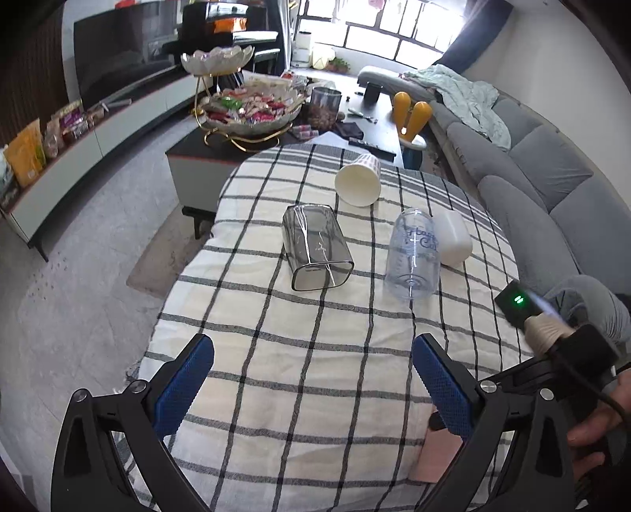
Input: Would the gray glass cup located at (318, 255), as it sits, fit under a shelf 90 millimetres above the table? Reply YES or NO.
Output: YES
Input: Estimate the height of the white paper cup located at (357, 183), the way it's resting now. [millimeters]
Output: It's 70 millimetres tall.
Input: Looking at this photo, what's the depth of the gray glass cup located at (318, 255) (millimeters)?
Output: Around 252 millimetres.
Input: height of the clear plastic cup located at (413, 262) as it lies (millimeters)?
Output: I'd say 65 millimetres.
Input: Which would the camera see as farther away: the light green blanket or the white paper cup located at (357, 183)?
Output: I think the light green blanket.
